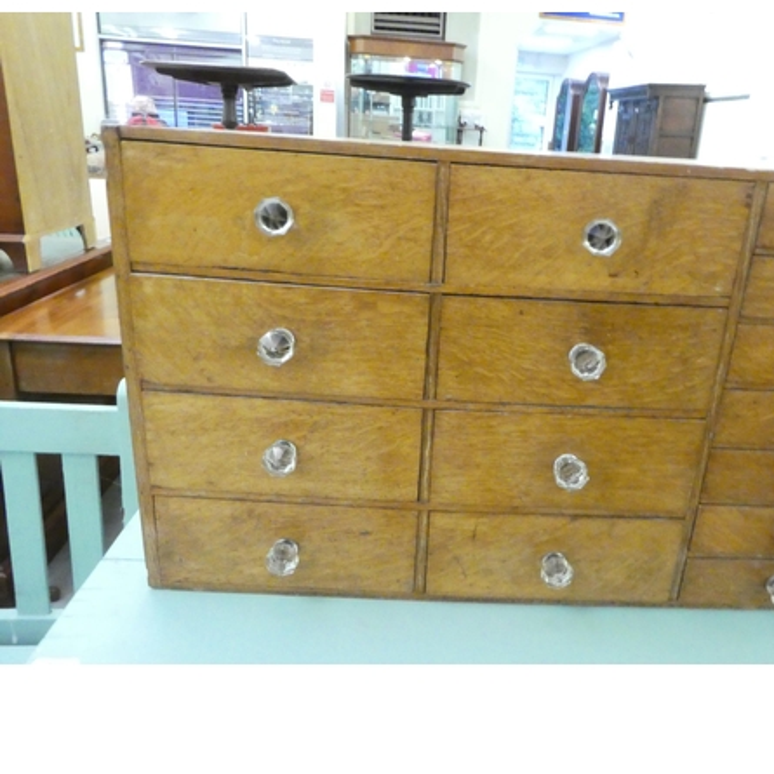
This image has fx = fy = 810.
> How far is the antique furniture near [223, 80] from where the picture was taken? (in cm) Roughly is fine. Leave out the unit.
298
